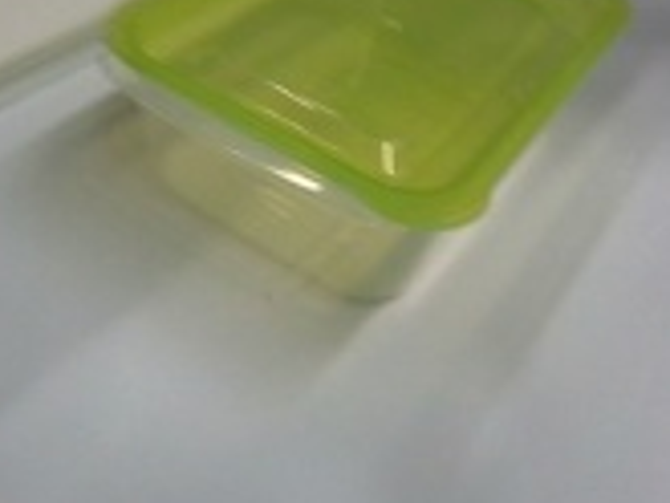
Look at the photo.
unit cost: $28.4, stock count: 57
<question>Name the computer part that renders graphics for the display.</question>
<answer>The GPU, or graphics processing unit</answer>
<question>Estimate, in the real 3D scene, the distance from the container @ <363, 54> to the spot at <176, 294>.</question>
<answer>13.5 cm</answer>
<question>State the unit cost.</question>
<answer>$28.4</answer>
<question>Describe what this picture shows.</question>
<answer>A blurry close-up shows a clear plastic container with a translucent green lid sitting on a pale surface.</answer>
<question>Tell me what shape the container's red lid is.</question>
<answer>The lid is green, not red; it's rectangular with rounded corners.</answer>
